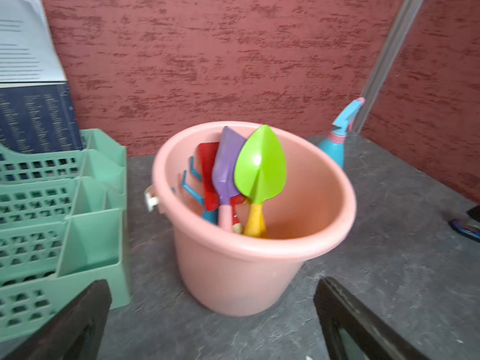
How far away along the pointing direction is the yellow handle @ (252, 228) from the gripper fingertips (inches)? A rough figure will do. Just the number.
Answer:
6
Am I, at my fingertips, closer than 21in to the purple shovel?
Answer:
yes
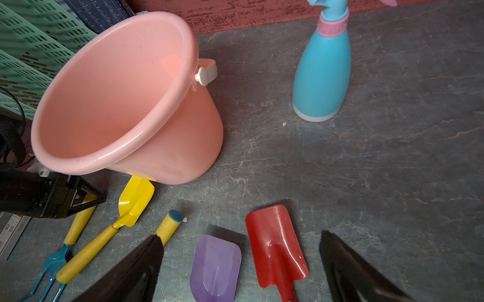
How far away along the pointing direction is the pink bucket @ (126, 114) from the gripper fingertips (inches)? A rough figure will do. Just the number.
Answer:
9
Am I, at my fingertips, closer than 10in to the red shovel @ (281, 267)?
Answer:
yes
